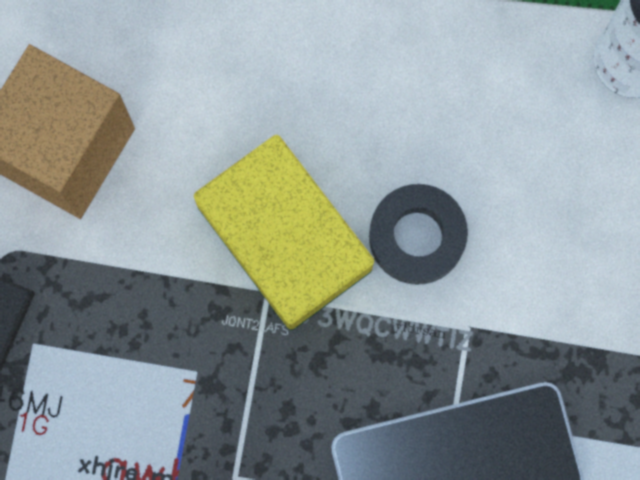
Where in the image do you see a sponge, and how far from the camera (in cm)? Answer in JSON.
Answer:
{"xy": [284, 232], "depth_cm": 102.9}

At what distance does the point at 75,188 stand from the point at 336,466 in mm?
240

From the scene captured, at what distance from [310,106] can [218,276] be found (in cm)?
12.9

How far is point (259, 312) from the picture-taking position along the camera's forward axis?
1056mm

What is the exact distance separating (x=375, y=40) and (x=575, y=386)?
0.264 meters

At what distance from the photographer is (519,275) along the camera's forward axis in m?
1.061

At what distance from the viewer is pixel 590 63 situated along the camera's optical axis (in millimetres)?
1087

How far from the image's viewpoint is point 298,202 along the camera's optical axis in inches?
40.66

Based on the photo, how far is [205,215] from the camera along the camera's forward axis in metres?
1.044

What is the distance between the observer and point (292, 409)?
3.428 feet

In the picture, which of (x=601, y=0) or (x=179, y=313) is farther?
(x=601, y=0)

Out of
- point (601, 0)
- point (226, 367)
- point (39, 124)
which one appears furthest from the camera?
point (601, 0)

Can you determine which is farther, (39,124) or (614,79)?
(614,79)

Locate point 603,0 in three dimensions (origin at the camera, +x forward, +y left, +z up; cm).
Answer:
(176.8, -30.8, 26.0)

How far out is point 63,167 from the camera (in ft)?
3.221

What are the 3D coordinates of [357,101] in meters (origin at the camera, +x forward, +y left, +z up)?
(1.082, -0.025, 0.092)

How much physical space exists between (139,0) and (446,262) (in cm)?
27.2

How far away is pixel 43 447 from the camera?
104.0cm
